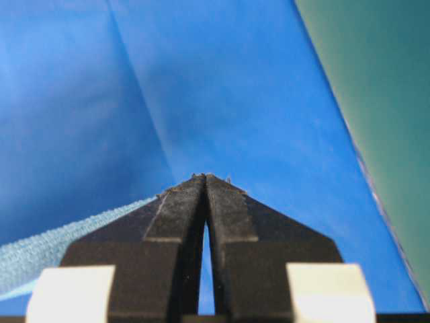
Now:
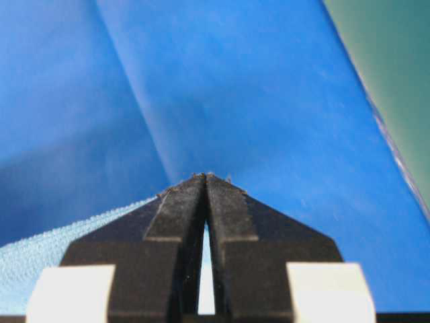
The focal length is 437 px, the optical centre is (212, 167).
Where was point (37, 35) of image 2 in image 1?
[74, 75]
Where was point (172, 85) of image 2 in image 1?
[189, 123]
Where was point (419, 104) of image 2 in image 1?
[393, 148]
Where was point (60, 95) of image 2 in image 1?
[93, 128]
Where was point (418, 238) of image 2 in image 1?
[389, 260]
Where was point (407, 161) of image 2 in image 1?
[382, 196]
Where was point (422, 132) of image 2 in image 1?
[395, 172]
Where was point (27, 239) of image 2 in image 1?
hidden
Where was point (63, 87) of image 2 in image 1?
[96, 121]
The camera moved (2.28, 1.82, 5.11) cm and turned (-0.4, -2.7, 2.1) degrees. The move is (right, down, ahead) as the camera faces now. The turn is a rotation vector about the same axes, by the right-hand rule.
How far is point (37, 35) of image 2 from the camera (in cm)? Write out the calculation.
In image 1: (74, 75)
Lens distortion: small
With the camera's turn undone = (74, 75) rotated by (0.4, 2.7, -2.1) degrees = (93, 78)
Shift in x = 93 - 37 = 56 px
Pixels from centre = 93 - 212 = -119 px
Depth = (focal length × move right - pixels from centre × move ahead) / shift = (437 × 2.28 - (-119) × 5.11) / 56 = (996.36 - (-608.09)) / 56 = 1604.45 / 56 = 28.7 cm
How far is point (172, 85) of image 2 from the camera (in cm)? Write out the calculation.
In image 1: (189, 123)
Lens distortion: small
With the camera's turn undone = (189, 123) rotated by (0.4, 2.7, -2.1) degrees = (208, 120)
Shift in x = 208 - 172 = 36 px
Pixels from centre = 208 - 212 = -4 px
Depth = (focal length × move right - pixels from centre × move ahead) / shift = (437 × 2.28 - (-4) × 5.11) / 36 = (996.36 - (-20.44)) / 36 = 1016.8 / 36 = 28.2 cm
